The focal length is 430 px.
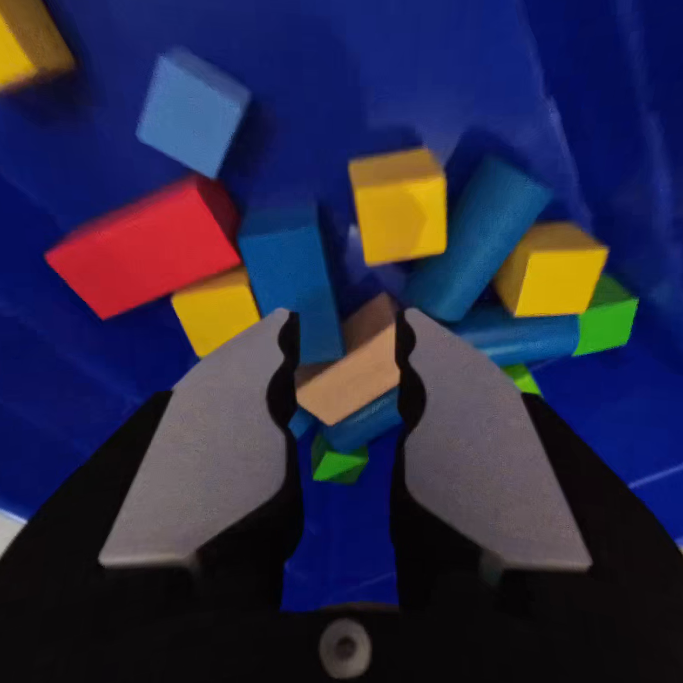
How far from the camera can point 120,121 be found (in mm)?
159

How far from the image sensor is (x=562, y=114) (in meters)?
0.159

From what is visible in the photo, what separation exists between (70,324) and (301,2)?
0.444ft

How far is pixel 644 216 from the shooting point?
0.480 ft

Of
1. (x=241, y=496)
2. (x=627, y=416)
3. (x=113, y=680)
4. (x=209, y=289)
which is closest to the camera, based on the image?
(x=113, y=680)

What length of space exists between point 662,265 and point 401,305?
97mm

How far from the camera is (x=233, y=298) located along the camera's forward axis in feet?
0.540

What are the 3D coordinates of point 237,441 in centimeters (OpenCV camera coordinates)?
(-1.9, 1.9, 8.1)

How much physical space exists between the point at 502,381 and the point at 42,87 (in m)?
0.176

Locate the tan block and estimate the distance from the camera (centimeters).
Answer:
[351, 367], 18.8 centimeters

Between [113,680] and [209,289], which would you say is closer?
[113,680]

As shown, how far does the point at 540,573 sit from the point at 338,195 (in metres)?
0.153

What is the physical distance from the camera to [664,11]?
9.8 centimetres

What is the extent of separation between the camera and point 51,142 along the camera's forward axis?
16.2 centimetres

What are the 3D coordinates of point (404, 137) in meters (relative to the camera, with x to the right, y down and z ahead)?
(0.024, -0.077, 0.167)

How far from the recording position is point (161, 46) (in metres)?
0.147

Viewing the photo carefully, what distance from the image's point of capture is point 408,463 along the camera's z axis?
7.6cm
